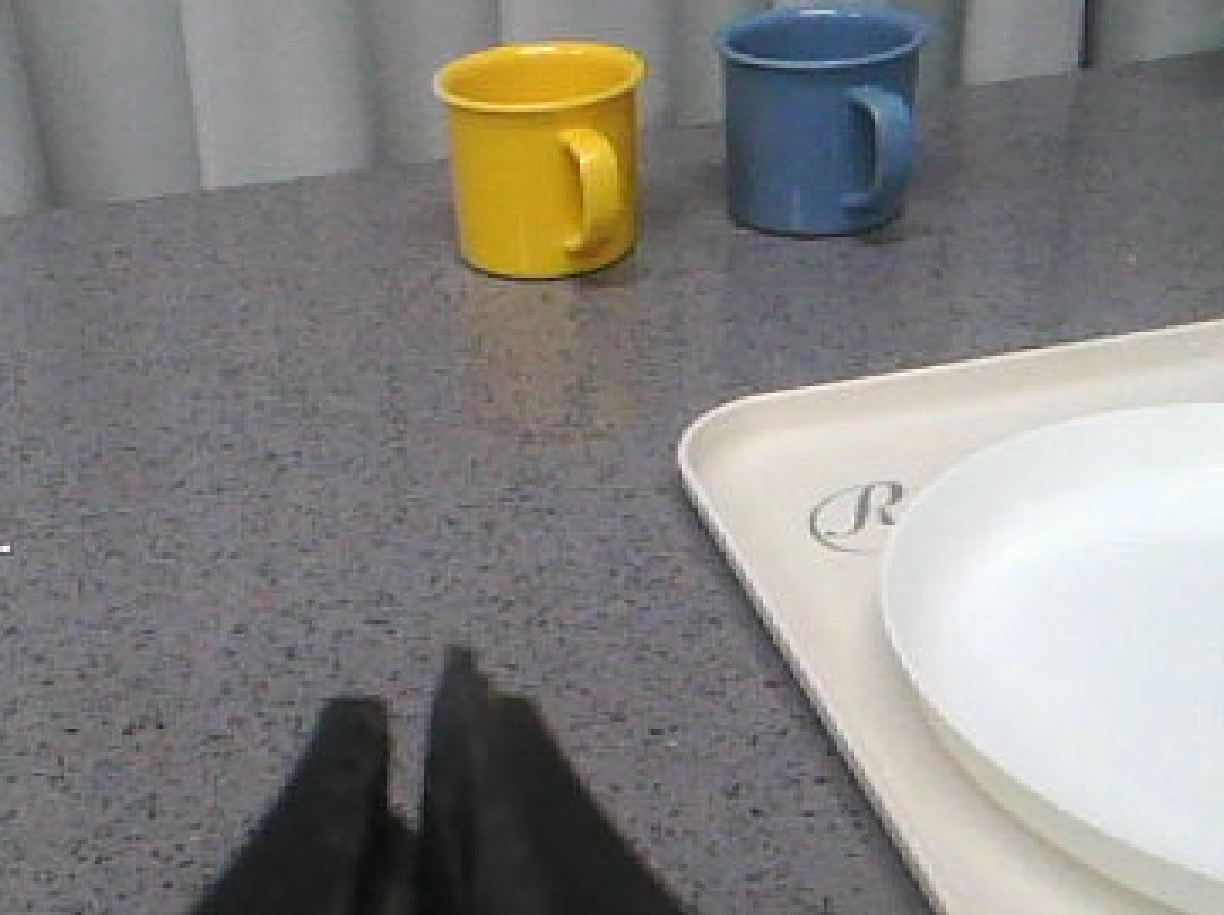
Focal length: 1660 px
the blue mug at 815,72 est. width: 7.0 cm
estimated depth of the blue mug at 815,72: 58.5 cm
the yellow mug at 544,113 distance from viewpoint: 57.1 cm
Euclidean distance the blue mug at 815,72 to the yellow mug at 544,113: 9.8 cm
